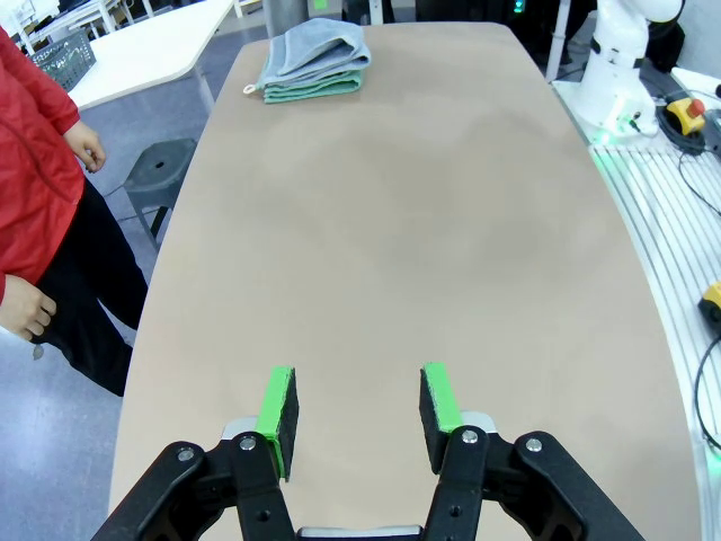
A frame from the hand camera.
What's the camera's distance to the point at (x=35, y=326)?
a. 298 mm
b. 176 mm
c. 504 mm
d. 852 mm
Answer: c
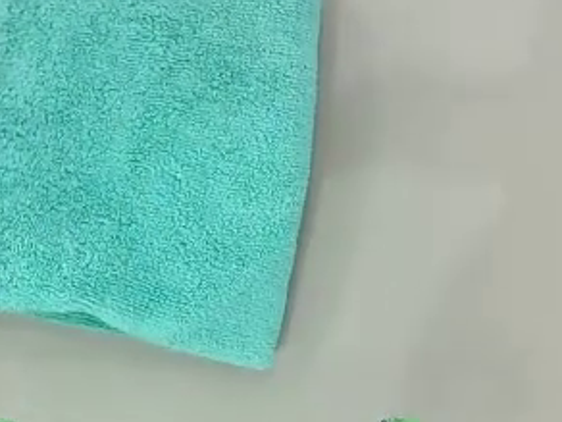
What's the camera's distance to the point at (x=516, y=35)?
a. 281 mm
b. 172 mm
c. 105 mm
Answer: a
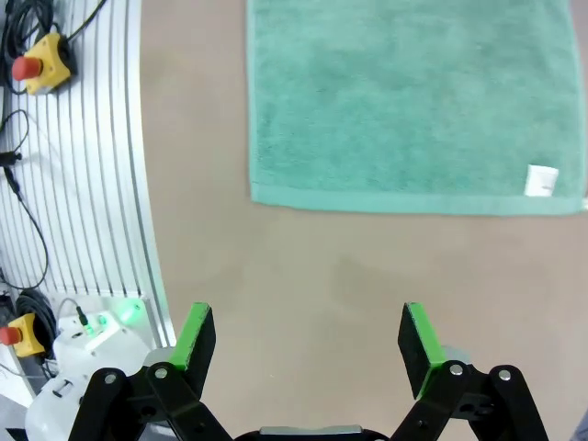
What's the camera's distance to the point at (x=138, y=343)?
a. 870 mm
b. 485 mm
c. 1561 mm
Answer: b
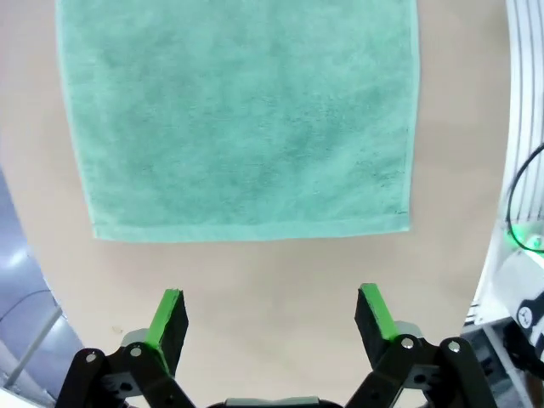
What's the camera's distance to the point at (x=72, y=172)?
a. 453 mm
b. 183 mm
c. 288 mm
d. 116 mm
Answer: c
